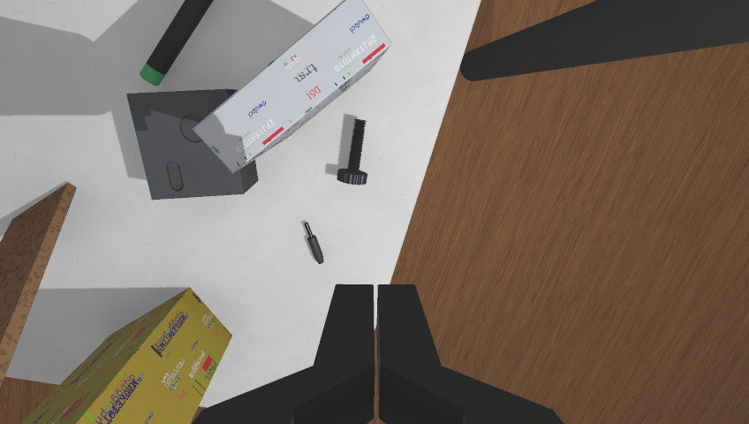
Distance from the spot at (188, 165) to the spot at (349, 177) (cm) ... 11.3
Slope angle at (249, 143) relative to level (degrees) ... 0
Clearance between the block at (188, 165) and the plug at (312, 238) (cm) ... 5.1
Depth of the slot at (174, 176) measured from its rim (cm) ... 0.3
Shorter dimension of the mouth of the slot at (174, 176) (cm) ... 0.9
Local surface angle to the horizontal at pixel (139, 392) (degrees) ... 90
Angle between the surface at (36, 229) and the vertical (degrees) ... 30
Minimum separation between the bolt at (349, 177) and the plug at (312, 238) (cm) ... 4.7
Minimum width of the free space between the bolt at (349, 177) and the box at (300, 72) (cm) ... 2.0
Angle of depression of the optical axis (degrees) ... 72
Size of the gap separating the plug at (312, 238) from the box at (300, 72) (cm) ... 7.1
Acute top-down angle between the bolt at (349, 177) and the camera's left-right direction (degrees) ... 81
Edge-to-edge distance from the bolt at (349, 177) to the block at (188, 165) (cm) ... 6.5
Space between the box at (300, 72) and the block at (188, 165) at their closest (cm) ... 1.4
